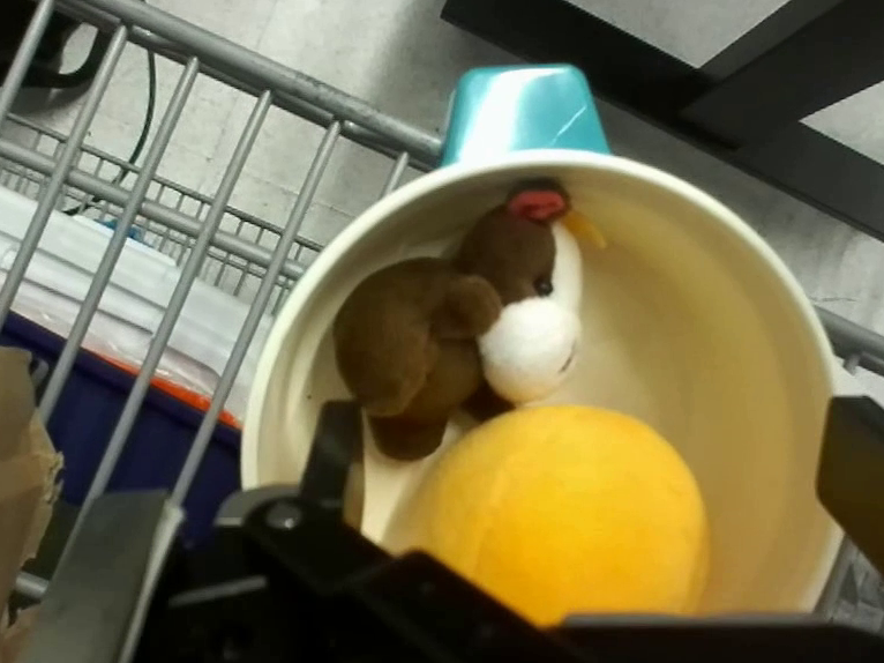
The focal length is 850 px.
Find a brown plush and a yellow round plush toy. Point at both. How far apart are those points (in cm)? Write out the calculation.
Brown plush: at (417, 314), depth ≈ 18.4 cm
Yellow round plush toy: at (555, 511), depth ≈ 17.0 cm
Difference in the image plane ≈ 4.9 cm
Depth difference = 18.4 - 17.0 = 1.4 cm
Distance = sqrt(difference in the image plane^2 + depth difference^2) = sqrt(4.9^2 + 1.4^2) = 5.1 cm
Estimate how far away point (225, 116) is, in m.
0.93
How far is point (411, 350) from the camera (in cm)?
18.1
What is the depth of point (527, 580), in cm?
16.7
